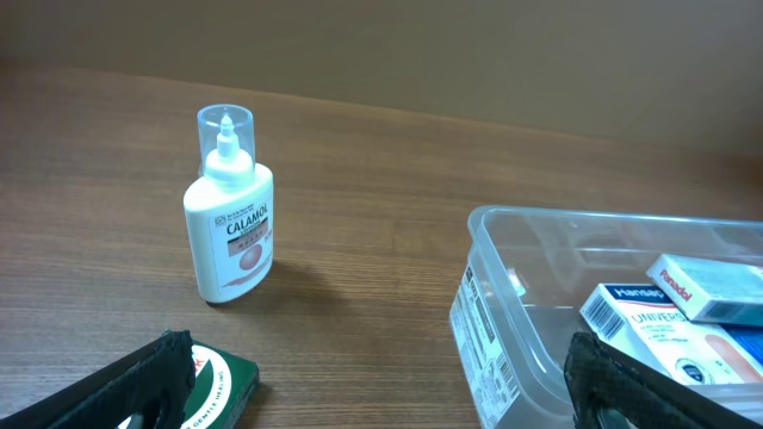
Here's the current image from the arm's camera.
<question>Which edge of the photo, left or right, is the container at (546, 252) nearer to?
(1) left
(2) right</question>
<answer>2</answer>
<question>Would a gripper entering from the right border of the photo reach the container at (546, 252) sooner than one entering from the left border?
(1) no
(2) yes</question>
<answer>2</answer>
